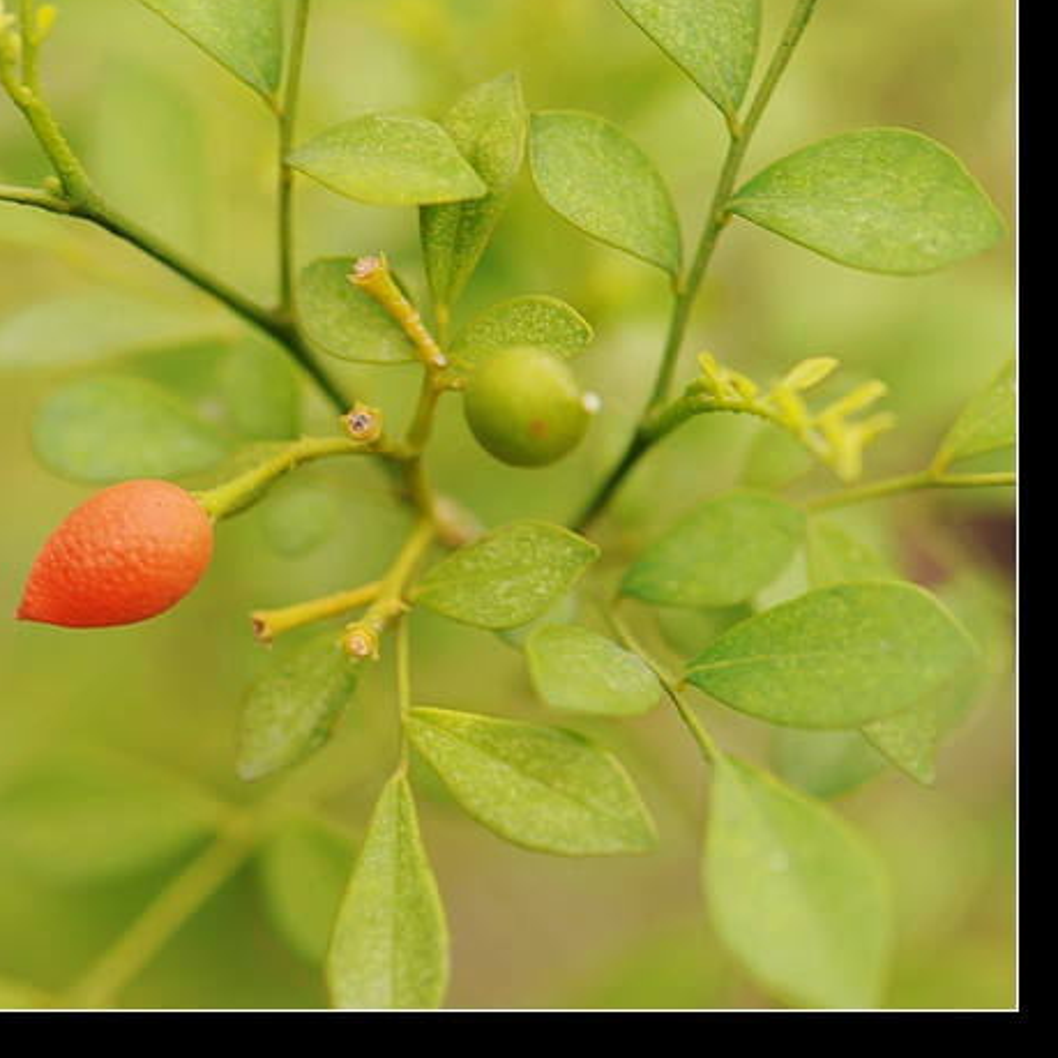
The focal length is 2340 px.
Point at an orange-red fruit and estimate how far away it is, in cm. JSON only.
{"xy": [121, 556], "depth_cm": 16.2}
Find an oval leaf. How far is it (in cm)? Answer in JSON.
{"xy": [835, 655], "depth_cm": 16.3}
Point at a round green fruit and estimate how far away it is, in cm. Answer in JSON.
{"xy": [526, 406], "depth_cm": 16.7}
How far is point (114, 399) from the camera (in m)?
0.197
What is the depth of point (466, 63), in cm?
26.5
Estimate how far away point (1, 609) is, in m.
0.313
